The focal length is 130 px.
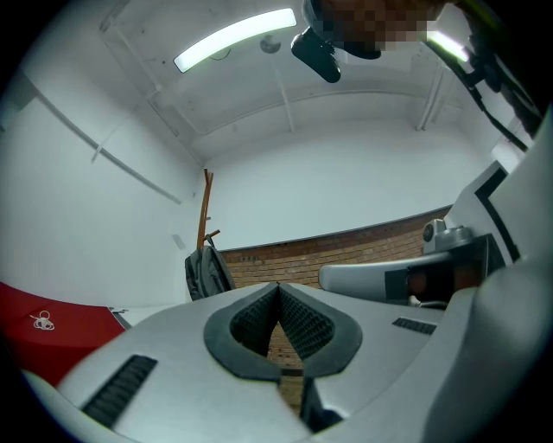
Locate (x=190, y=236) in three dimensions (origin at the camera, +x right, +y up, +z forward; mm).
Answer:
(-1221, -243, 1616)

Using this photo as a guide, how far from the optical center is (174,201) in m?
1.514

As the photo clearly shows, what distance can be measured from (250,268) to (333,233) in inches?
37.12

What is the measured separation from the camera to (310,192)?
1339mm

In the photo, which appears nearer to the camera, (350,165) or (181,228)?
(350,165)

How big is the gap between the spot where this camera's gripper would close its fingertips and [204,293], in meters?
0.394

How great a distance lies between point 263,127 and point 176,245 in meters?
2.071

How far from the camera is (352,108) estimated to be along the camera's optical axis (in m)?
1.402

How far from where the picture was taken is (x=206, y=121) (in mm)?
1622

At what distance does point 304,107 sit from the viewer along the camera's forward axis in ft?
4.781

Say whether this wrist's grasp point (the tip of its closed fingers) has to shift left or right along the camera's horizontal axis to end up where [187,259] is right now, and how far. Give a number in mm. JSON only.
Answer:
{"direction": "left", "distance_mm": 342}

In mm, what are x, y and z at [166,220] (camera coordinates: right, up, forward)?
(-1418, -12, 1362)

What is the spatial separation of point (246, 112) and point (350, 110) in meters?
1.519

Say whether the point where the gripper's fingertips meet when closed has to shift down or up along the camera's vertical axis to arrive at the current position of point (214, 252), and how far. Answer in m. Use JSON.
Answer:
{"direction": "down", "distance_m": 0.075}

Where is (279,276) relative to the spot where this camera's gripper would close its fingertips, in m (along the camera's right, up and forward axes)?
(0.008, -0.527, 1.148)

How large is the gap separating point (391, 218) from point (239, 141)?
2.302 metres

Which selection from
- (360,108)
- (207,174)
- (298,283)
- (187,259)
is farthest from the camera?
(360,108)

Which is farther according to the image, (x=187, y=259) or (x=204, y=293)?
(x=187, y=259)

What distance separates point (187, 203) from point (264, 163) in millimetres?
1303

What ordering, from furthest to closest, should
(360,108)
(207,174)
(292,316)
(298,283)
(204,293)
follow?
(360,108)
(298,283)
(207,174)
(204,293)
(292,316)

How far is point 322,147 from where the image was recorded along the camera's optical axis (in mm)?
1509

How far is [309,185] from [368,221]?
694 millimetres

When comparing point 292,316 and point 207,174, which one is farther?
point 207,174

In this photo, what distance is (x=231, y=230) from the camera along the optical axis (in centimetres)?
145.9

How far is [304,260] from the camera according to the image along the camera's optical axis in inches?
49.14

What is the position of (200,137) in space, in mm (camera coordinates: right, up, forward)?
(-1233, 1317, 1708)

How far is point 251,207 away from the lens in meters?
1.492
